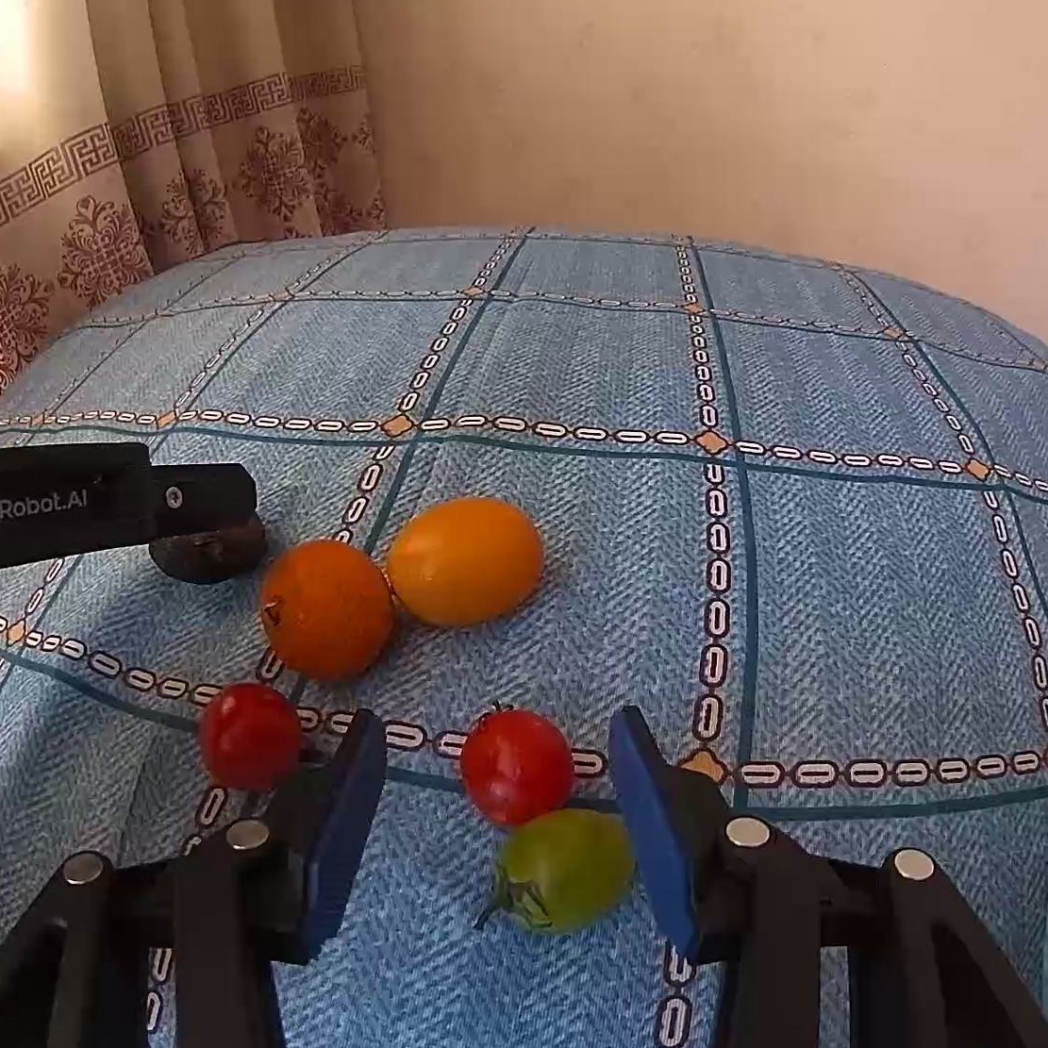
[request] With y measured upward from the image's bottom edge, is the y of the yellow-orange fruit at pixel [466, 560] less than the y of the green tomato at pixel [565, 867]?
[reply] no
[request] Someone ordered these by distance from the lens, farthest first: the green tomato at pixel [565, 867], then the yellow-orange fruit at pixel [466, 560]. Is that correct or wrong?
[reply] wrong
